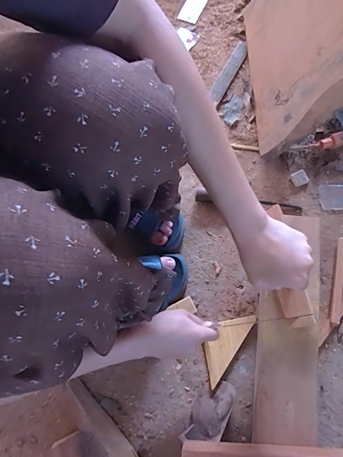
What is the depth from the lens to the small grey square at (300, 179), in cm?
66.1
